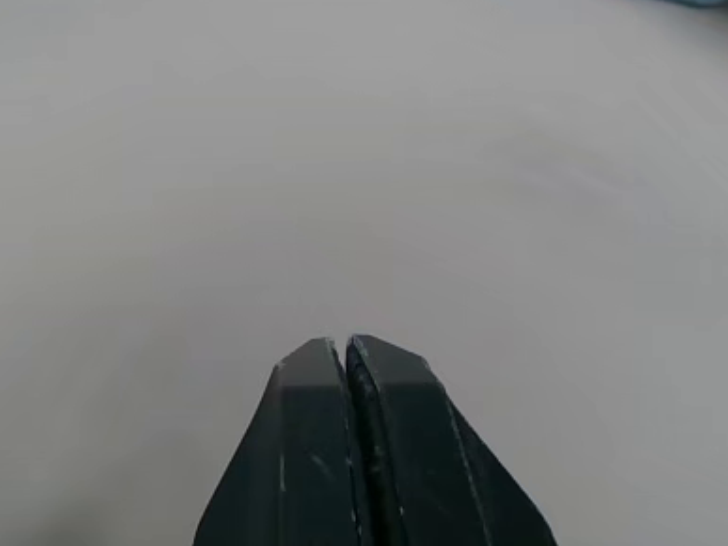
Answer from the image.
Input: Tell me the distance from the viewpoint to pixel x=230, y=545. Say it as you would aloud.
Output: Six centimetres
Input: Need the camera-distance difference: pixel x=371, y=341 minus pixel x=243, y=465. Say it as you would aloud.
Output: Two centimetres
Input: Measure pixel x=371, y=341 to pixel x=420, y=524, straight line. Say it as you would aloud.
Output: Three centimetres
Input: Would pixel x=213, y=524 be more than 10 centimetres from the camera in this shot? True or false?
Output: False
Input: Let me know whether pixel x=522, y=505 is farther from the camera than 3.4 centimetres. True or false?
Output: True
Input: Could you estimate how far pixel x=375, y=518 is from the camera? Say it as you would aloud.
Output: Seven centimetres
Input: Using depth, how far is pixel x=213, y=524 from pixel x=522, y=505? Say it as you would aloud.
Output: Three centimetres
